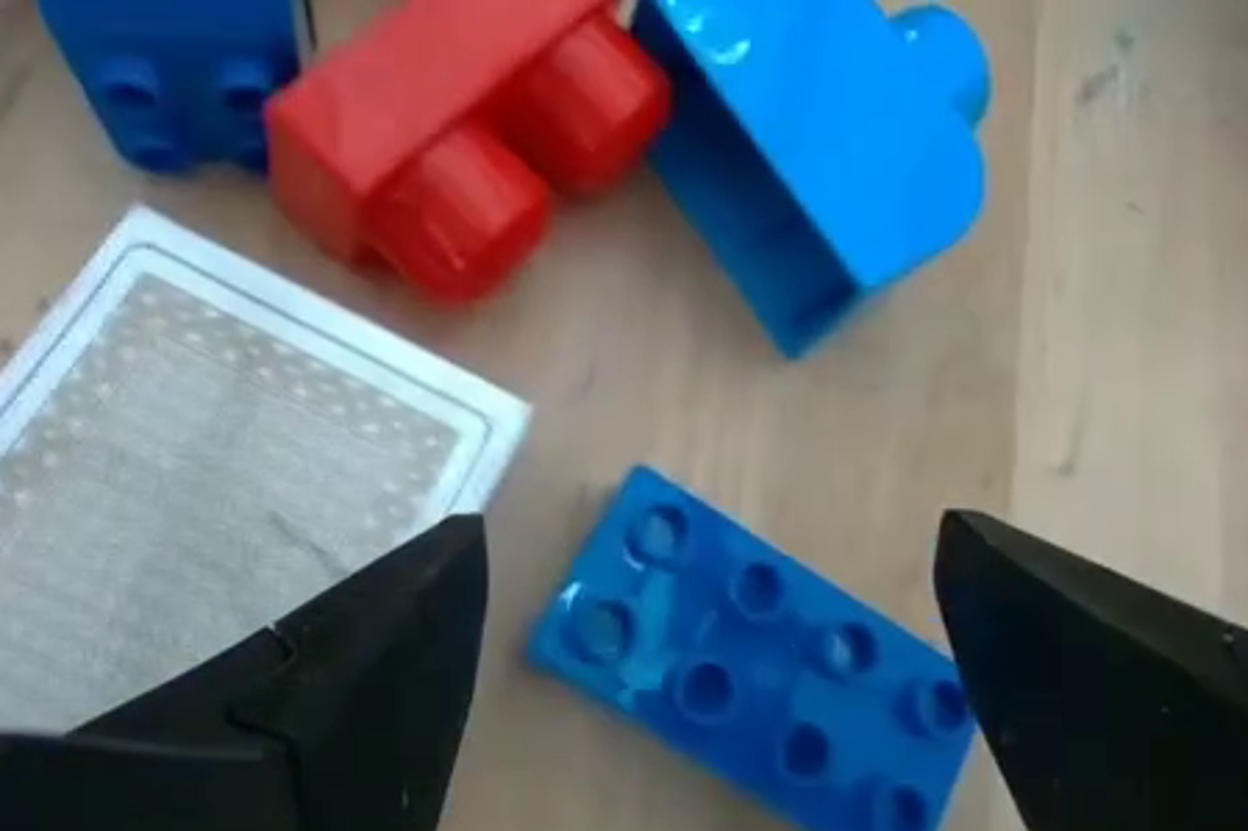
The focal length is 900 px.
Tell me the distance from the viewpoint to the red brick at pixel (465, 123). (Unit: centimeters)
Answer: 13.7 centimeters.
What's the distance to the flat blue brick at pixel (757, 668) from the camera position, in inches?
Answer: The camera is 5.2 inches from the flat blue brick at pixel (757, 668).
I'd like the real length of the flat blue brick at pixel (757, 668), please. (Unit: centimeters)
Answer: It's 6.5 centimeters long.
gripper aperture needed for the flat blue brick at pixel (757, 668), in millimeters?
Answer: Just about 32 millimeters.
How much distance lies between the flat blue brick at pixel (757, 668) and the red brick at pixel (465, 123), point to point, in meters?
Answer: My estimate is 0.093 meters.
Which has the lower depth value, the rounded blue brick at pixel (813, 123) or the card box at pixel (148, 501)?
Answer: The card box, by the look of it.
